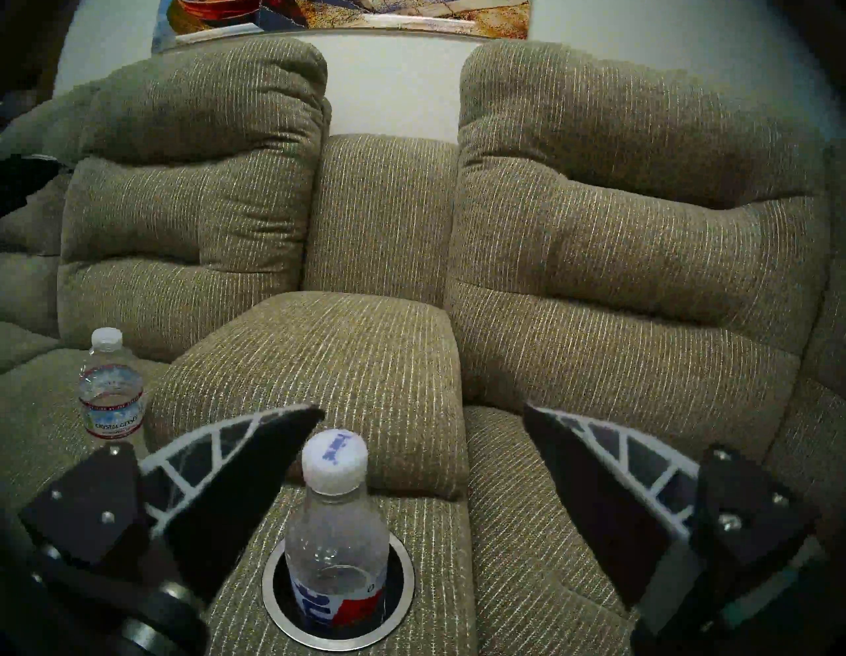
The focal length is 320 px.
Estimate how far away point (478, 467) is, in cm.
41.0
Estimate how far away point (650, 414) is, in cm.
42.9
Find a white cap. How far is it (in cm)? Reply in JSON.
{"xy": [333, 454], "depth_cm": 16.2}
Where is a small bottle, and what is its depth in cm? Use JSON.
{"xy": [336, 534], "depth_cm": 16.7}
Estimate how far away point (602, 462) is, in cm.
7.0
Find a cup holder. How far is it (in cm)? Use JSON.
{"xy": [277, 593], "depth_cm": 18.9}
